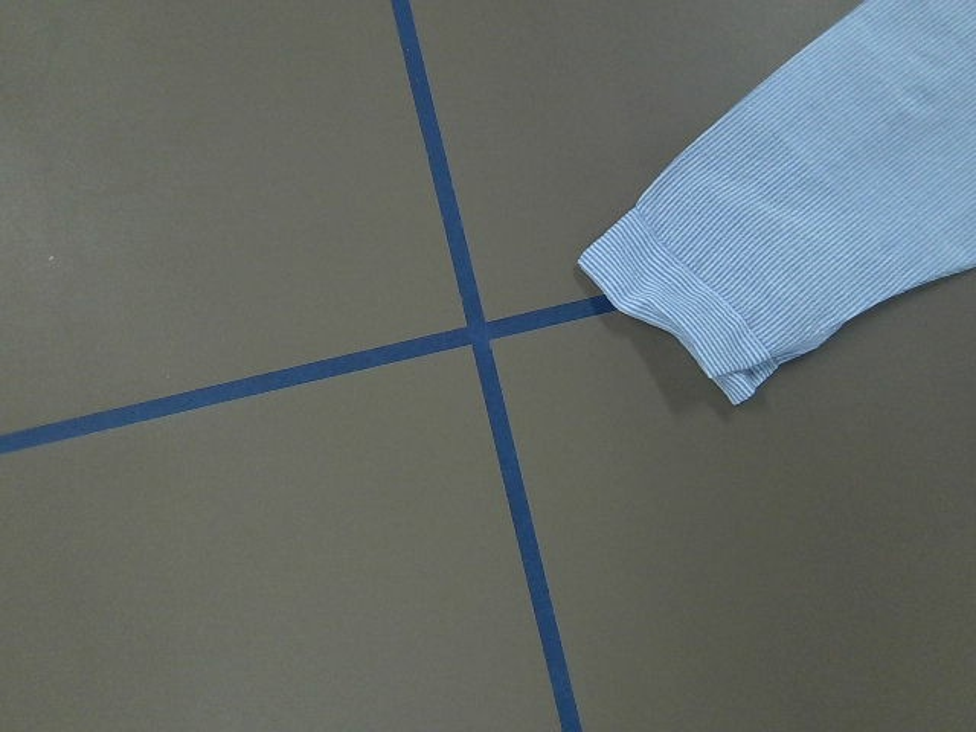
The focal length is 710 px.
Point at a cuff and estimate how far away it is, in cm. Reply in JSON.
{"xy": [687, 307], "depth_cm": 37.3}
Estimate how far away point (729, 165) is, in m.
0.39
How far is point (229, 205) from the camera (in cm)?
39.0
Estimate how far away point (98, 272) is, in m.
0.39
